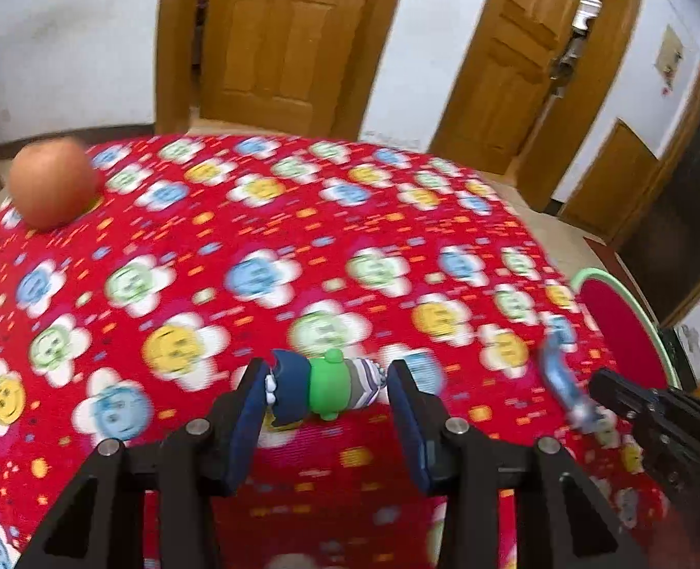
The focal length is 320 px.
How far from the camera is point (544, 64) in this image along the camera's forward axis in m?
1.352

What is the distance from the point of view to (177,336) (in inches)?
5.28

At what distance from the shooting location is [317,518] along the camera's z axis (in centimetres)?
9.8

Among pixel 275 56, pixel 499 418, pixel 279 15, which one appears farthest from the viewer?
pixel 275 56

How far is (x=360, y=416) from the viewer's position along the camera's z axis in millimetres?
133

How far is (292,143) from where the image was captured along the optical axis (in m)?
0.289

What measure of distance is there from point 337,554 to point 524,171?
93.16 inches

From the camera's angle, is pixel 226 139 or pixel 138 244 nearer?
pixel 138 244

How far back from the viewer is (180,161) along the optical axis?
22.9 cm

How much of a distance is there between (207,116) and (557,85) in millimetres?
2292

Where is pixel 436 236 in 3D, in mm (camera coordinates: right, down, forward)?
(70, -38, 244)

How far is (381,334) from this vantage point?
6.55 inches

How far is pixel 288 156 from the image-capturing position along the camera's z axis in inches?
10.63

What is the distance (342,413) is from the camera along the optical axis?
0.132 meters

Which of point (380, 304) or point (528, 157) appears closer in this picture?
point (380, 304)

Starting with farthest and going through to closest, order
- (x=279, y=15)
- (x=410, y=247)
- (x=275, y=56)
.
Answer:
(x=275, y=56)
(x=279, y=15)
(x=410, y=247)

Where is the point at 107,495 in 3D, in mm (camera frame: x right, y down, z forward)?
(-52, 46, 41)

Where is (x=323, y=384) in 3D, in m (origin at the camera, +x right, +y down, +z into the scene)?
(-0.009, 0.035, 0.106)

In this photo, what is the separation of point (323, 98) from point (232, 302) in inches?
61.55

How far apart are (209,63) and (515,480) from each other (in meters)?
1.877

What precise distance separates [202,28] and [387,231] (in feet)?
5.918

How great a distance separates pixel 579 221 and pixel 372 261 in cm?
246.2

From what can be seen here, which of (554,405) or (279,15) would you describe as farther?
(279,15)
